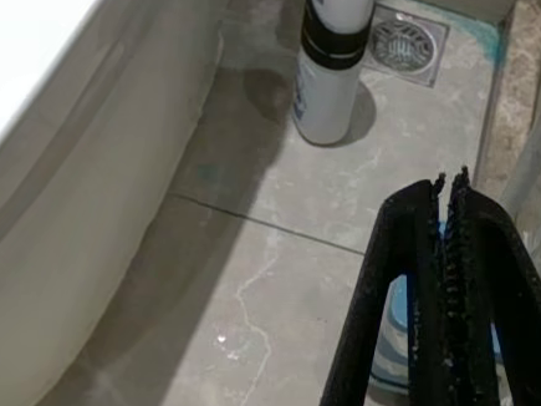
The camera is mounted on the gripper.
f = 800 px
[INFO] farther item, the spot at pixel column 202, row 336 vs the spot at pixel column 4, row 330: The spot at pixel column 202, row 336
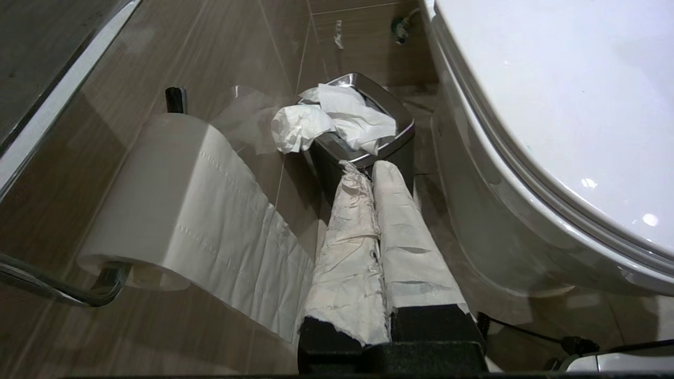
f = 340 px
[INFO] farther item, the spot at pixel column 439, row 172 vs the spot at pixel column 151, row 241: The spot at pixel column 439, row 172
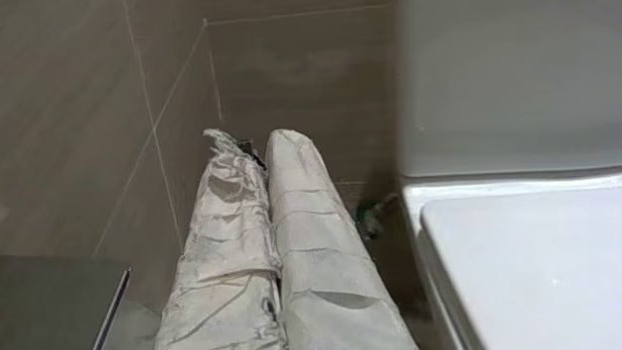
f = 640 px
[INFO] farther item, the spot at pixel column 14, row 266 vs the spot at pixel column 120, row 242: The spot at pixel column 120, row 242
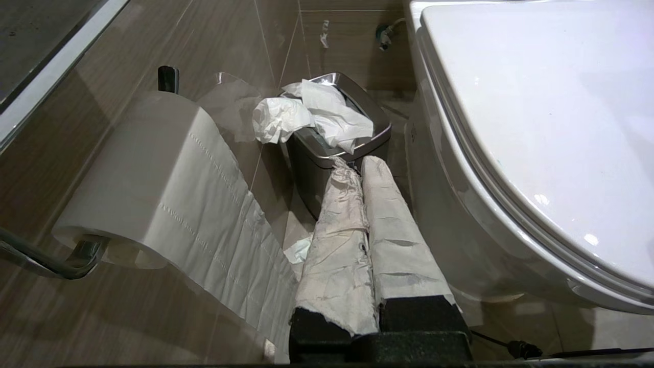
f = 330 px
[INFO] farther item, the spot at pixel column 208, row 168 vs the spot at pixel column 157, row 319: The spot at pixel column 157, row 319
